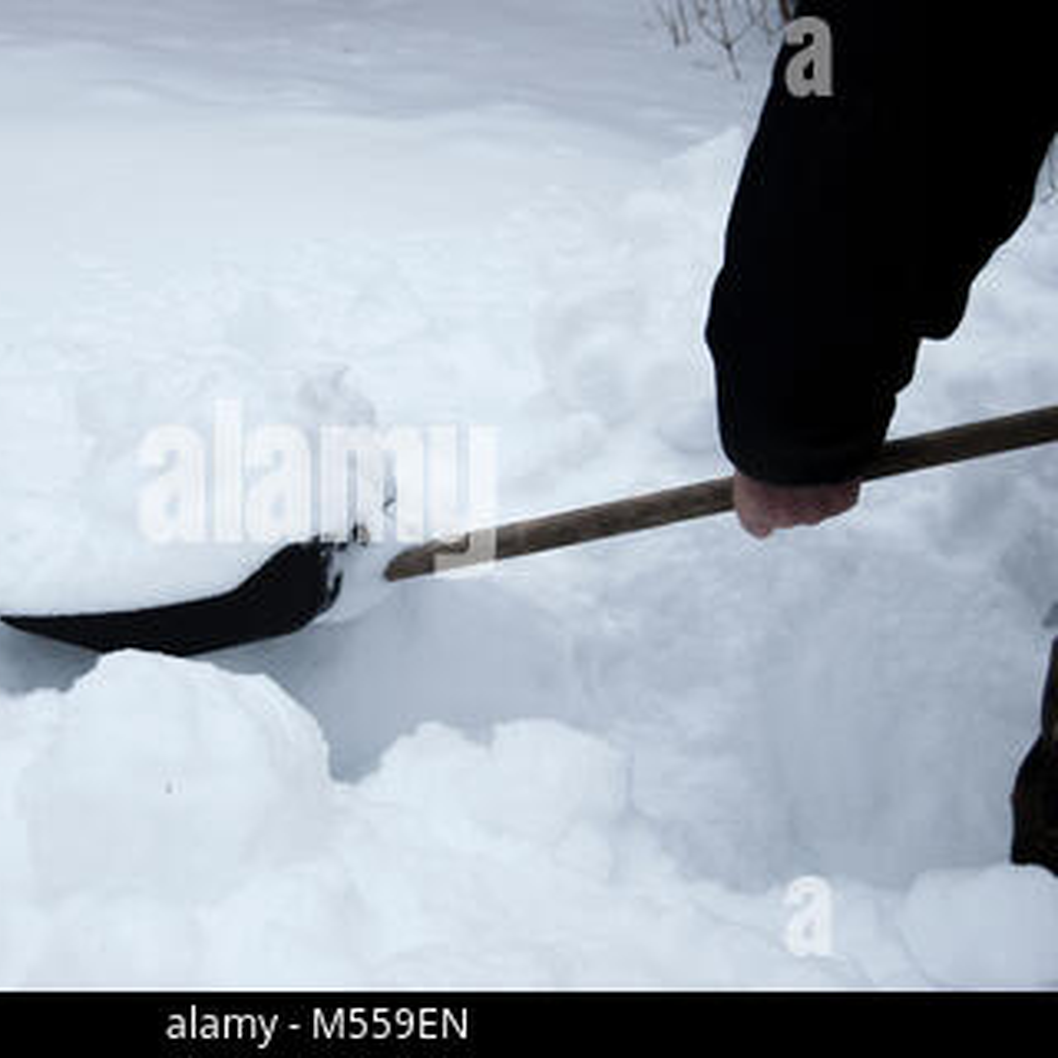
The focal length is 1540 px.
Prompt: Tell me the distance between the camera and the black plastic shovel blade. Measure in centimetres. A rough figure will do. Just the number.
Response: 137

